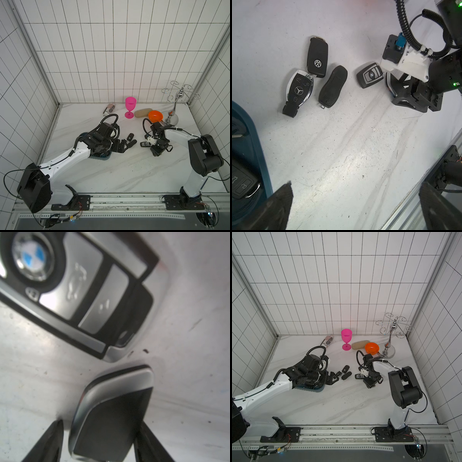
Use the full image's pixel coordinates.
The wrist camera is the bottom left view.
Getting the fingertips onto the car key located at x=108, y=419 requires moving 0.6 cm right, 2.2 cm up and 1.0 cm back.
